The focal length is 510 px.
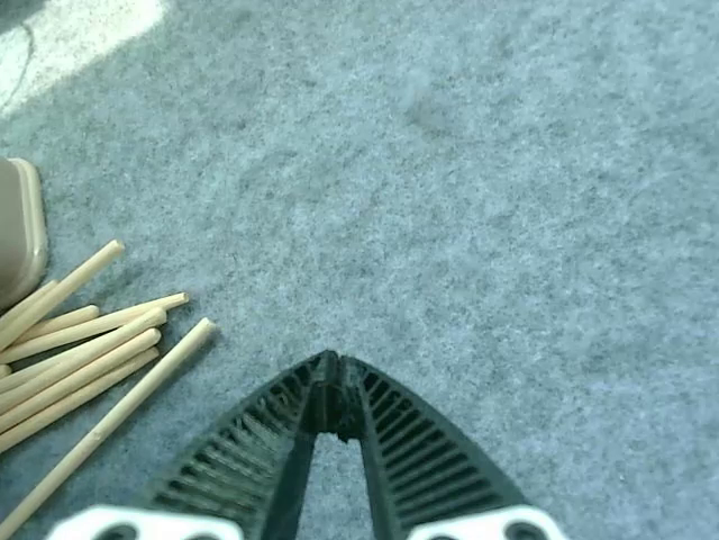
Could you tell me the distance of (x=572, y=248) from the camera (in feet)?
0.529

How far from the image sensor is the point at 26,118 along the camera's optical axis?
9.65 inches

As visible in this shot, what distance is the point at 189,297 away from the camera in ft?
0.619

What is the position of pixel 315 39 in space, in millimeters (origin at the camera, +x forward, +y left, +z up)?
(218, 25, 99)

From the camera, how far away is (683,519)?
0.130m

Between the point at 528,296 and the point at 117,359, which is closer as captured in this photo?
the point at 528,296

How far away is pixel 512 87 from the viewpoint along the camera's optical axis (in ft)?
0.612

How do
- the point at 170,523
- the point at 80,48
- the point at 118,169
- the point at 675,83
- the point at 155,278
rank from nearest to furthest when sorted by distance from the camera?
1. the point at 170,523
2. the point at 675,83
3. the point at 155,278
4. the point at 118,169
5. the point at 80,48

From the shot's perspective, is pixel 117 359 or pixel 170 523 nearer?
pixel 170 523

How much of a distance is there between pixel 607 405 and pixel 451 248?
6.6cm

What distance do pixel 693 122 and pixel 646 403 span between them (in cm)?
9.3

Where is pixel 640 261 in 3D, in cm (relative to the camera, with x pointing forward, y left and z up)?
(15.5, -8.2, 0.3)

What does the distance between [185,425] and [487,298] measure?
109mm

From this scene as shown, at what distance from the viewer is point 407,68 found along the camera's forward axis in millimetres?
201

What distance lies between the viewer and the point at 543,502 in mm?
139

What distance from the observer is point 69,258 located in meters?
0.209

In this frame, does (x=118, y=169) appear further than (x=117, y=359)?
Yes

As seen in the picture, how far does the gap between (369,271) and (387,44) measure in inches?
3.88

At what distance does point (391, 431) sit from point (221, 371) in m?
0.096

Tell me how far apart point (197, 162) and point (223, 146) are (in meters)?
0.013

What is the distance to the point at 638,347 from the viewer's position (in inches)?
5.79

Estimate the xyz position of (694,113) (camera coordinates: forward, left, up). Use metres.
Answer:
(0.167, -0.106, 0.052)

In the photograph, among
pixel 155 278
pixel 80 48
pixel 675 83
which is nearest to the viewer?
pixel 675 83
